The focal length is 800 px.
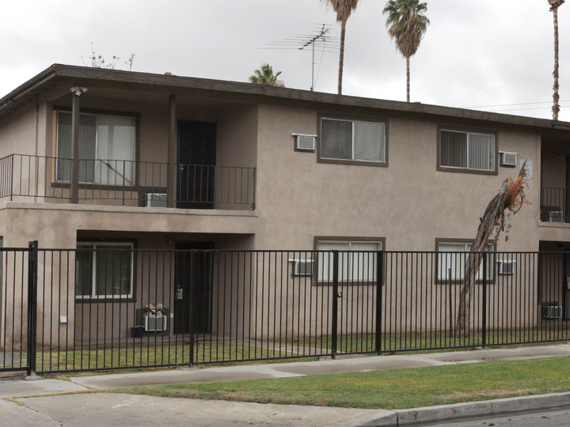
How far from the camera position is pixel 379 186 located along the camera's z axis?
2018cm

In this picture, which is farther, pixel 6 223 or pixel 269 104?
pixel 269 104

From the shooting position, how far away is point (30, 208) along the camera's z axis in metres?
16.0

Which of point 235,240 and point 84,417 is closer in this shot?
point 84,417

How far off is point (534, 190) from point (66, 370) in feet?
50.2

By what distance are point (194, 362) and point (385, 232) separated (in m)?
8.35

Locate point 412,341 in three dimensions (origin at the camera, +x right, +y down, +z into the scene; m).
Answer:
(2.60, 2.62, 16.44)

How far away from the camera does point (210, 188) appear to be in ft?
65.7

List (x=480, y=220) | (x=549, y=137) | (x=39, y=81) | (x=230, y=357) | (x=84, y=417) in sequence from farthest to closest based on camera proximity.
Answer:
1. (x=549, y=137)
2. (x=480, y=220)
3. (x=39, y=81)
4. (x=230, y=357)
5. (x=84, y=417)

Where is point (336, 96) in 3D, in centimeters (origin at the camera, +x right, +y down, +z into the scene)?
(122, -279, 1911)

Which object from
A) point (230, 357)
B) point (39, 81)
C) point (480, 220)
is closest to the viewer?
point (230, 357)

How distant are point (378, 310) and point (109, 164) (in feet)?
25.2

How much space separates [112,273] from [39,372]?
552cm

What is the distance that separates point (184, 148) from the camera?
20.1m

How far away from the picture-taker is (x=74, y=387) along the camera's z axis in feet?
35.6

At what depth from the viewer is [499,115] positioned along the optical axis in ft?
70.2

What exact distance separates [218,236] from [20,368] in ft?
27.5

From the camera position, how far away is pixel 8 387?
10.9 metres

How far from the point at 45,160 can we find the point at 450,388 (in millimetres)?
10843

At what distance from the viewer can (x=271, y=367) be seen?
43.4ft

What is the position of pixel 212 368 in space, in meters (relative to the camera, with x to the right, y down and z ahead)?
(-1.19, 2.53, 13.01)

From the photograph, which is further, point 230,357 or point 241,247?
point 241,247

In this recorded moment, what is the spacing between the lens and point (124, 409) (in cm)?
944
